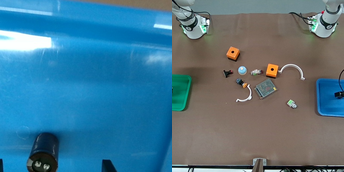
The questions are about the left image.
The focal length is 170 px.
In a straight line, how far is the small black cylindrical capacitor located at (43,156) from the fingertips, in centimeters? 1.9 cm.
